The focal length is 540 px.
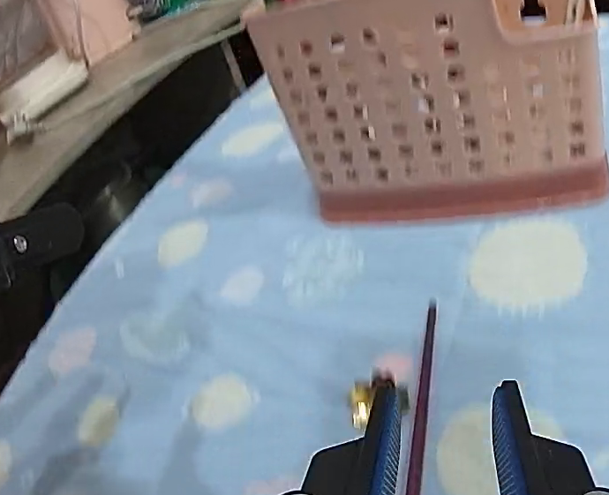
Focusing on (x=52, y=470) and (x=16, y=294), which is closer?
(x=52, y=470)

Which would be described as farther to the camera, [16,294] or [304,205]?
[16,294]

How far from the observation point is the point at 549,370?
217 mm

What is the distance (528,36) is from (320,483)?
0.226 metres

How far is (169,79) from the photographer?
2.657 ft

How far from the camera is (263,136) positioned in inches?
19.96

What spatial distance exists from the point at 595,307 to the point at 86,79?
2.284 feet

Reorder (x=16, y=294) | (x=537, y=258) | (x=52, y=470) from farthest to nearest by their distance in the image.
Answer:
(x=16, y=294) → (x=52, y=470) → (x=537, y=258)

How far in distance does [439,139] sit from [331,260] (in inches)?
3.85

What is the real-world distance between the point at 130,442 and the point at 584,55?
1.037ft

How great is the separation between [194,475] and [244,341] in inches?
3.29

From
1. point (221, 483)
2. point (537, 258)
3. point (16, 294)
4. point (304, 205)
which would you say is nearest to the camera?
point (221, 483)

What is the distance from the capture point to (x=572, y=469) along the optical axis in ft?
0.259

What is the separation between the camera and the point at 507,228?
29.0 cm

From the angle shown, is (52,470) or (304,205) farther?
(304,205)

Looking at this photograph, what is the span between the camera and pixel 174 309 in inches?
14.07

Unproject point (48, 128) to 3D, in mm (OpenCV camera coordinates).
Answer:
(-314, -140, 598)

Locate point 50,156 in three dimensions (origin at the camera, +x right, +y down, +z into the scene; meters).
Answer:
(-0.266, -0.092, 0.516)

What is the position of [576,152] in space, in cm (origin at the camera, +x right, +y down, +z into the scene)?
(14.5, -5.4, 26.8)

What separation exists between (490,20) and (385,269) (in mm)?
147

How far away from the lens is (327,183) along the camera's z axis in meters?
0.343

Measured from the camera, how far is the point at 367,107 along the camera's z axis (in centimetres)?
29.0

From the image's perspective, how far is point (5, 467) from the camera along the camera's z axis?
12.31 inches
